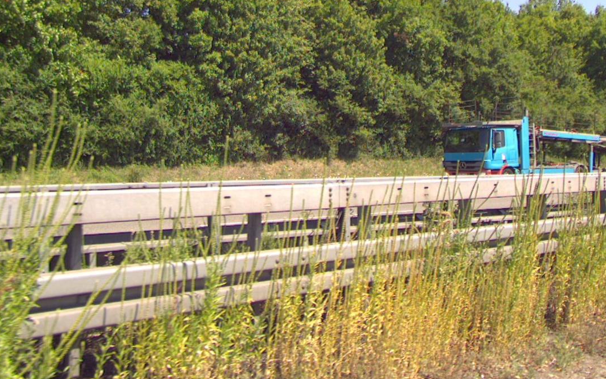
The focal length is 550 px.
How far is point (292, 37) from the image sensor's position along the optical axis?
3332 cm

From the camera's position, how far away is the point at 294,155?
31955 millimetres

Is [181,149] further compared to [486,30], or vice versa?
[486,30]

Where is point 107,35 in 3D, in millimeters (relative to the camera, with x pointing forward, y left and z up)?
(25910, 9505, 7154)

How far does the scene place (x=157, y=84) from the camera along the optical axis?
27021 millimetres

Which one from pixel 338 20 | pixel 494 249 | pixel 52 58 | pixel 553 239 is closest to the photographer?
pixel 494 249

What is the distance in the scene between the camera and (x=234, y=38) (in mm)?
28858

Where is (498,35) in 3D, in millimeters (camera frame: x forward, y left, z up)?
(40853, -14208, 10824)

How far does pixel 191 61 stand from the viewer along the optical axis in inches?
1129

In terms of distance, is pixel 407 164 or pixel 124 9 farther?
pixel 407 164

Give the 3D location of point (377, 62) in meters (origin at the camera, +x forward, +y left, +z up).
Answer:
(34.65, -4.66, 7.65)

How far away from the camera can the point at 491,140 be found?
25225mm

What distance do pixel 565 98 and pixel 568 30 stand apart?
387 inches

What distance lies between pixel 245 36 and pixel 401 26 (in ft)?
41.6

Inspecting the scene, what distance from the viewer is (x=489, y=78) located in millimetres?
39156

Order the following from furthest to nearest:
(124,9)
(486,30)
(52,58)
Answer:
(486,30), (124,9), (52,58)

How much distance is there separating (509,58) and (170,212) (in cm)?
4133

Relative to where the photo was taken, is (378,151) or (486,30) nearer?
(378,151)

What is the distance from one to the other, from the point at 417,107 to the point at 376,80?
4019 millimetres

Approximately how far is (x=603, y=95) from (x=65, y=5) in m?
53.0

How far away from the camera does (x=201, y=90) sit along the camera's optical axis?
2831 centimetres

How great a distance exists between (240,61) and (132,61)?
5.53m

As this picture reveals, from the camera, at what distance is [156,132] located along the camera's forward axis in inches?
1062
